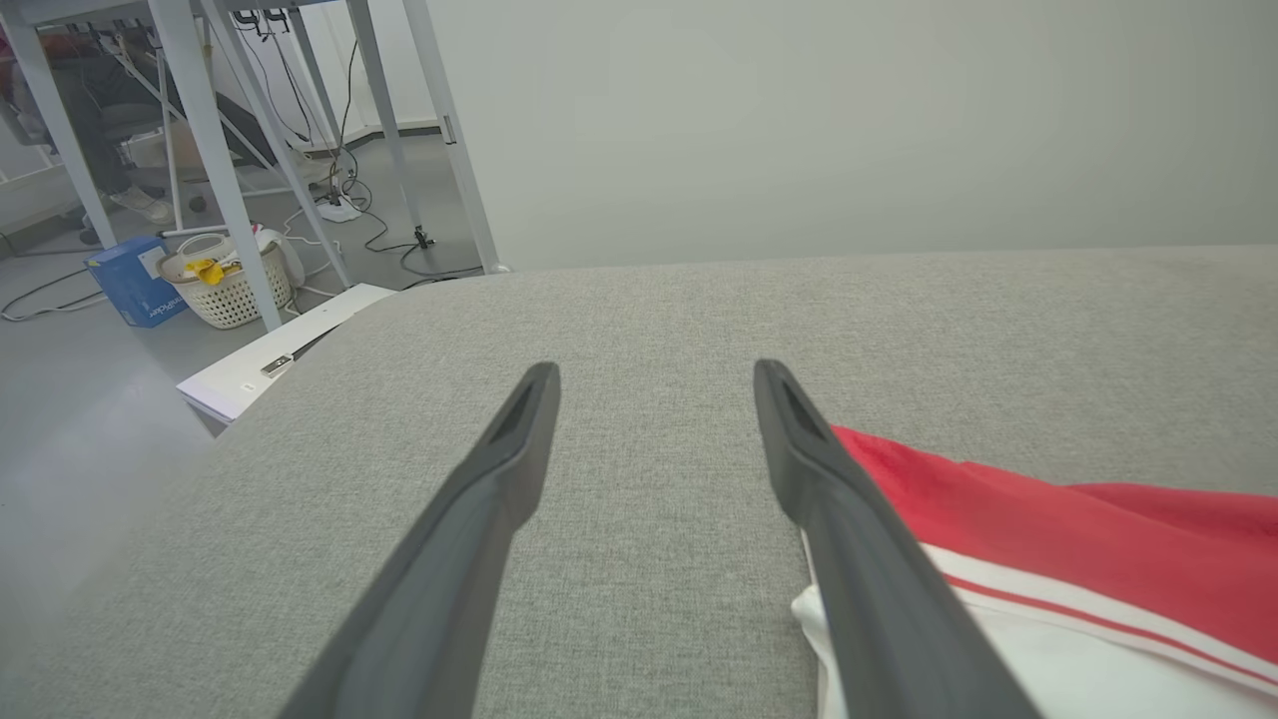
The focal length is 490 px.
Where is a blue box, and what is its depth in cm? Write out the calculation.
Location: (144, 298)
Edge pixels: (119, 244), (159, 323)
Span in the image = sqrt((159 - 119)^2 + (323 - 244)^2) = 89 px
Actual span ≈ 19.4 cm
Distance from the camera = focal length * actual span / span in the image = 490 * 19.4 / 89 = 106.8 cm
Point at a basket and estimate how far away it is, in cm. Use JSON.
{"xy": [224, 306], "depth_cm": 102.6}
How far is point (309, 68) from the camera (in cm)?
176.6
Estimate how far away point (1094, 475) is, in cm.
19.5
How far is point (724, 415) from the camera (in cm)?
24.5
